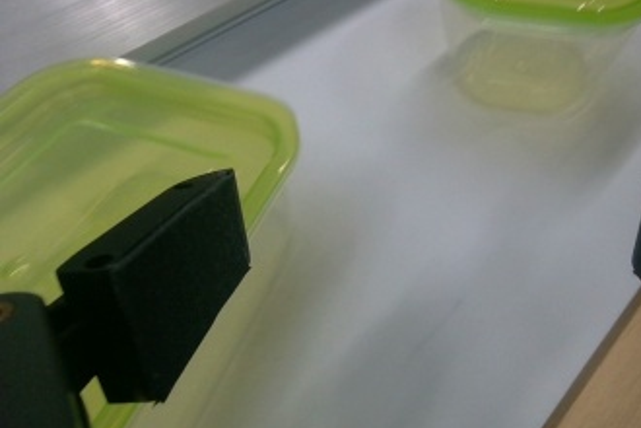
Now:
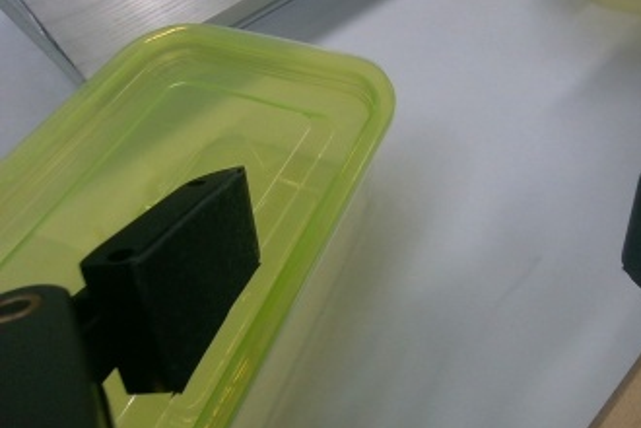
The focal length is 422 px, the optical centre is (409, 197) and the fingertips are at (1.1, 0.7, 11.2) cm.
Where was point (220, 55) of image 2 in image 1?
[129, 92]
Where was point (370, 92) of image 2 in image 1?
[276, 131]
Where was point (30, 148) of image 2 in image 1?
out of view
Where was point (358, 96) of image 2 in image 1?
[265, 134]
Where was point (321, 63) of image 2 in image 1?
[231, 101]
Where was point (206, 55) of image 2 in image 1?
[111, 94]
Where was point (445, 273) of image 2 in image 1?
[364, 317]
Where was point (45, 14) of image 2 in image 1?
out of view
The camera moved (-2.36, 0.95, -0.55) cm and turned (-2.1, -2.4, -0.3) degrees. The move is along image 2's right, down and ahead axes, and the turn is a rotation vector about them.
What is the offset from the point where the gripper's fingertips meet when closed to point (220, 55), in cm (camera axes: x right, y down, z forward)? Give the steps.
In image 1: (129, 92)
Lens distortion: small
Corrected for the turn = (129, 92) rotated by (2.1, 2.4, 0.3) degrees = (152, 77)
Shift in x = 152 − 220 = -68 px
Pixels from centre = 152 − 409 = -257 px
Depth = (focal length × move right − pixels from centre × move ahead) ÷ shift = (422 × (-2.36) − (-257) × (-0.55)) ÷ (-68) = (-995.92 − 141.35) ÷ (-68) = -1137.27 ÷ (-68) = 16.7 cm
Right of the camera = (x − centre x) × depth ÷ focal length = (220 − 409) × 16.7 ÷ 422 = -7.5 cm
Down from the camera = (y − centre y) × depth ÷ focal length = (55 − 197) × 16.7 ÷ 422 = -5.6 cm
Offset = (right, down, depth) − fingertips = (-7.5, -5.6, 16.7) − (1.1, 0.7, 11.2) = (-8.6, -6.3, 5.5) cm
If I closed now, would that point be between the fingertips? no
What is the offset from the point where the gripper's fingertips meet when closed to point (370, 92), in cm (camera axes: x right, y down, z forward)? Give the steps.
In image 1: (276, 131)
Lens distortion: small
Corrected for the turn = (276, 131) rotated by (2.1, 2.4, 0.3) degrees = (295, 115)
Shift in x = 295 − 370 = -75 px
Pixels from centre = 295 − 409 = -114 px
Depth = (focal length × move right − pixels from centre × move ahead) ÷ shift = (422 × (-2.36) − (-114) × (-0.55)) ÷ (-75) = (-995.92 − 62.7) ÷ (-75) = -1058.62 ÷ (-75) = 14.1 cm
Right of the camera = (x − centre x) × depth ÷ focal length = (370 − 409) × 14.1 ÷ 422 = -1.3 cm
Down from the camera = (y − centre y) × depth ÷ focal length = (92 − 197) × 14.1 ÷ 422 = -3.5 cm
Offset = (right, down, depth) − fingertips = (-1.3, -3.5, 14.1) − (1.1, 0.7, 11.2) = (-2.4, -4.2, 2.9) cm
If I closed now, would that point be between the fingertips? no
